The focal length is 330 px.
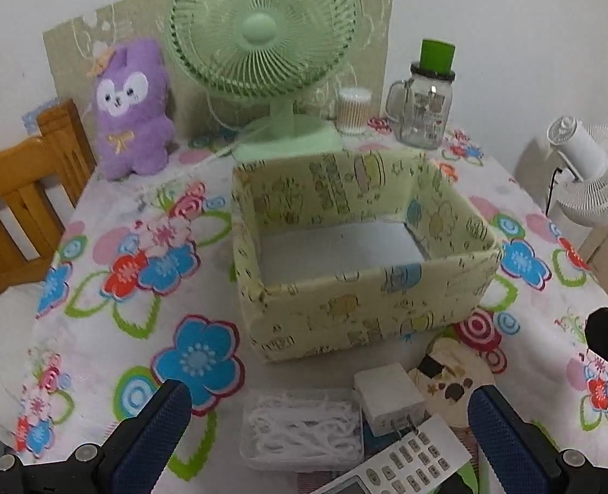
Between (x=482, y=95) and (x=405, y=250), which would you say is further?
(x=482, y=95)

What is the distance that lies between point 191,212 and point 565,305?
19.00 inches

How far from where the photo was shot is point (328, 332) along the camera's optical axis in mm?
244

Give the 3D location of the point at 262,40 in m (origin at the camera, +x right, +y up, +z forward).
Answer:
(-0.047, 0.220, 0.303)

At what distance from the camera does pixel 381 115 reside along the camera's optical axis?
63.1cm

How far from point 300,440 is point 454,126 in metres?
0.65

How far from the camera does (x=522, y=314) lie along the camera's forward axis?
295mm

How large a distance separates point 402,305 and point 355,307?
0.04 metres

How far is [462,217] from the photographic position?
270 millimetres

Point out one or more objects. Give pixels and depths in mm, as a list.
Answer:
- white remote (381, 486): 172 mm
- white charger cube (389, 396): 218 mm
- empty pale green patterned box (362, 255): 347 mm
- green desk fan (263, 33): 297 mm
- round bear-face case (448, 385): 240 mm

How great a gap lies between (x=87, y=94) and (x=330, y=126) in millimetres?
446

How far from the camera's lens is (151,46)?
0.43 metres

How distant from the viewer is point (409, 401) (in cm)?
21.0

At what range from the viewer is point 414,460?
0.18 m

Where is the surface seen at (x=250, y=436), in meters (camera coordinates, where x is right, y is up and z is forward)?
(-0.044, -0.143, 0.224)

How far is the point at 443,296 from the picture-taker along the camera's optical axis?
0.783 ft

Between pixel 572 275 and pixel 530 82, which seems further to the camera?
pixel 530 82

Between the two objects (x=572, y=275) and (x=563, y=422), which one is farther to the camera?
(x=572, y=275)
